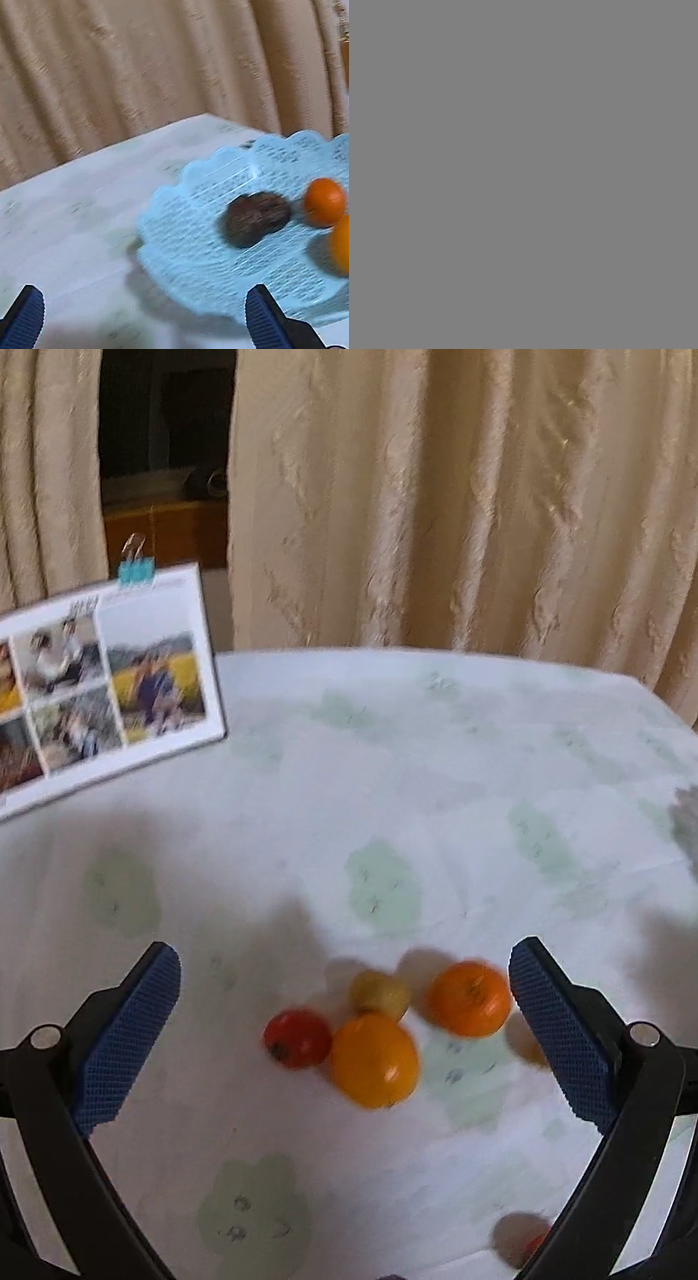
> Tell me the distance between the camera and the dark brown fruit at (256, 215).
0.246 m
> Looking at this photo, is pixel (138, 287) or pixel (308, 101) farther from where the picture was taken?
Pixel (308, 101)
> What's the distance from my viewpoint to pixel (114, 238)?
0.330 m
